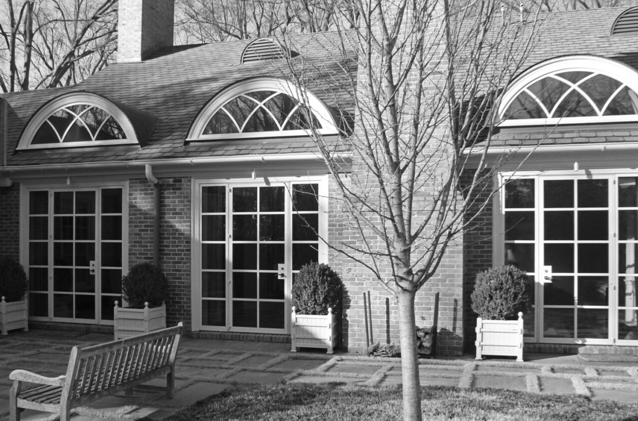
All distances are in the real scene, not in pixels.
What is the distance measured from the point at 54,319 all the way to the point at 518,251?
8292 mm

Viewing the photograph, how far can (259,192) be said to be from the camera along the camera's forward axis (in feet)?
34.0

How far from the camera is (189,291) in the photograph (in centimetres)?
1049

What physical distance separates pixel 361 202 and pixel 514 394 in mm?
3457

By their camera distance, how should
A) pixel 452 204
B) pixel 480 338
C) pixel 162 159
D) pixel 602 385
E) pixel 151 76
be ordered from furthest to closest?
pixel 151 76, pixel 162 159, pixel 480 338, pixel 602 385, pixel 452 204

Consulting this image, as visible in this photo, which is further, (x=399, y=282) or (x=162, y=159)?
(x=162, y=159)

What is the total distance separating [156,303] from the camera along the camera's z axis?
33.6ft

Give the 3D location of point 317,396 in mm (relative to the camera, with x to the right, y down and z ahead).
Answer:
(-12, 1968, 6584)

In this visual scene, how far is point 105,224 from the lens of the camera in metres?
11.2

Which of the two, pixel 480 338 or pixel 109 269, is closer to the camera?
pixel 480 338

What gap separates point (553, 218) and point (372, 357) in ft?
11.0

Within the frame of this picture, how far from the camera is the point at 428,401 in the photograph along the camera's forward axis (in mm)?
6292

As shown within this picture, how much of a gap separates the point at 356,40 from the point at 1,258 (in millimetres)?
9134

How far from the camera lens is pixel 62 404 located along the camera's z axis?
520 cm

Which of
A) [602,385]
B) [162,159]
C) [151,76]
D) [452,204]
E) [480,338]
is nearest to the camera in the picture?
[452,204]

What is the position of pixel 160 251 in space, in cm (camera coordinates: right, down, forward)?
(-272, 70, 1068)

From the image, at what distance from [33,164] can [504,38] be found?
902 centimetres

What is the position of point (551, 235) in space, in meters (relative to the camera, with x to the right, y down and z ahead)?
(3.43, 0.37, 9.17)

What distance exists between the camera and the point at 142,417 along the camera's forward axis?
6031 mm

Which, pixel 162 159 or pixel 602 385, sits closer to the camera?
pixel 602 385

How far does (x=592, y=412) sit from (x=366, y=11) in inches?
166

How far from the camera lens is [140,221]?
10.8 meters

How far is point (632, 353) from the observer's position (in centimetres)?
874
